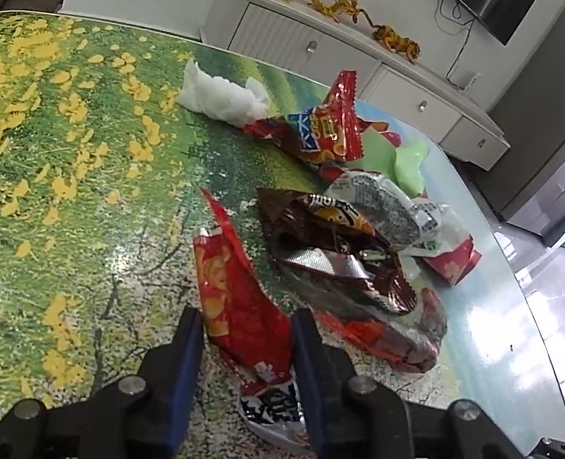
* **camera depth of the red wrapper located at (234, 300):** 10.5 centimetres
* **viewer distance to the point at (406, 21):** 140.5 centimetres
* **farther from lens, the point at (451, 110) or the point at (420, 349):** The point at (451, 110)
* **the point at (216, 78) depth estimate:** 22.5 centimetres
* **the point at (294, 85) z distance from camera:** 35.7 centimetres
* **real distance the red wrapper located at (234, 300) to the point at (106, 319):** 5.9 centimetres
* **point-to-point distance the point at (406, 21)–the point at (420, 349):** 170.7 centimetres
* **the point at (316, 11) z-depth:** 116.8 centimetres
